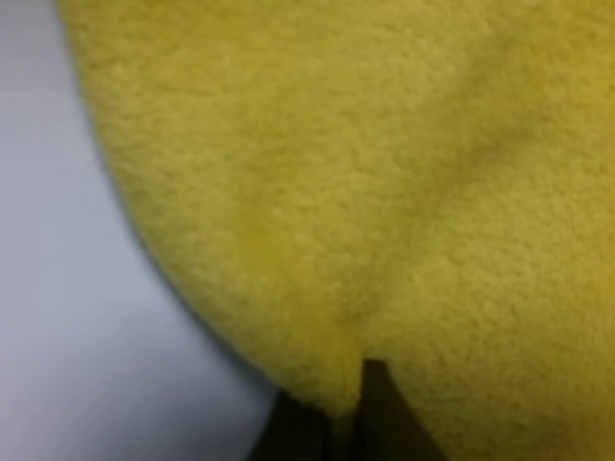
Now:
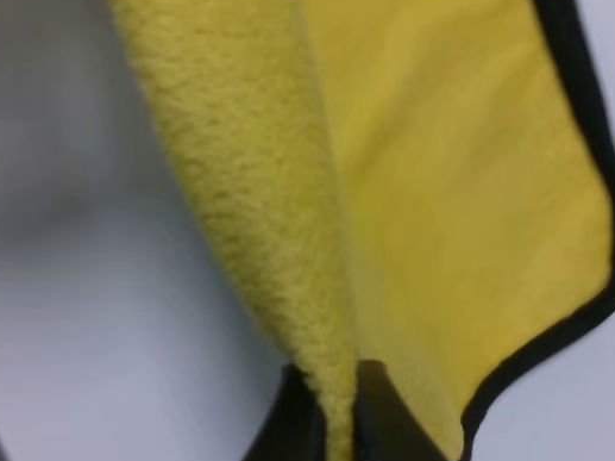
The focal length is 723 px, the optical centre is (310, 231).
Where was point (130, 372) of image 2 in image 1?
out of view
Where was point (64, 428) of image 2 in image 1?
out of view
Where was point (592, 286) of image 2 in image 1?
out of view
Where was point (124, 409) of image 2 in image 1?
out of view
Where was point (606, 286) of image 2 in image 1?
out of view
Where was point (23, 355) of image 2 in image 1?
out of view
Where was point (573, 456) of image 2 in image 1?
out of view
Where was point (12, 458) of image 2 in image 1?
out of view
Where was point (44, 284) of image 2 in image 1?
out of view
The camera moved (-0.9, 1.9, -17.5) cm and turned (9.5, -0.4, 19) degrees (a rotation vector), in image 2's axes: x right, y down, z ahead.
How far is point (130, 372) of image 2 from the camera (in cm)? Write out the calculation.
Match in image 1: out of view, so can't triangulate
Depth ≈ 27.2 cm
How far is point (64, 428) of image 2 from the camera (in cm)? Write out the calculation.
Match in image 1: out of view, so can't triangulate
Depth ≈ 27.1 cm
